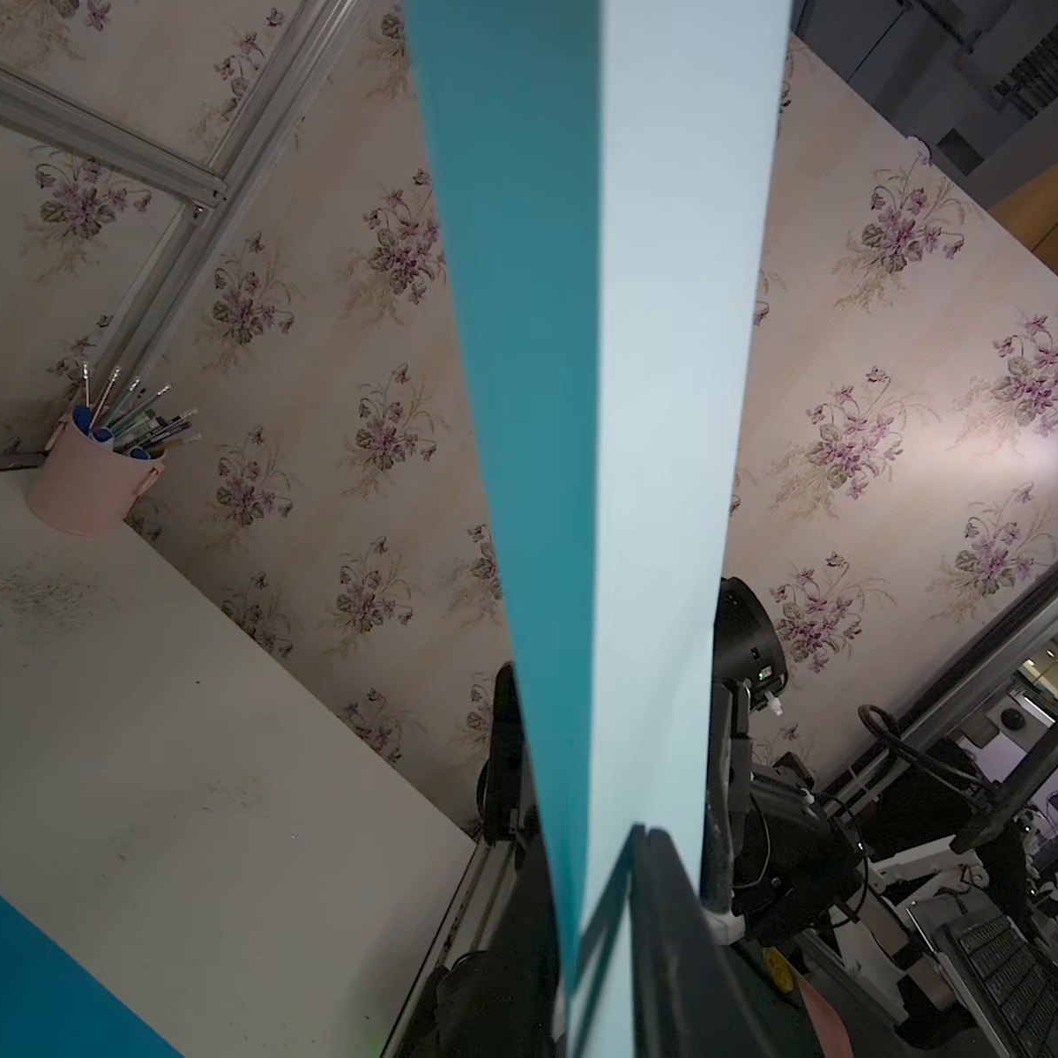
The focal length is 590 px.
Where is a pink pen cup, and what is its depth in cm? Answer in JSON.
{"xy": [89, 482], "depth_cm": 67.8}
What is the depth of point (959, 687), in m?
0.699
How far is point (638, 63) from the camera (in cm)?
4.6
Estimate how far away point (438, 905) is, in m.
0.677
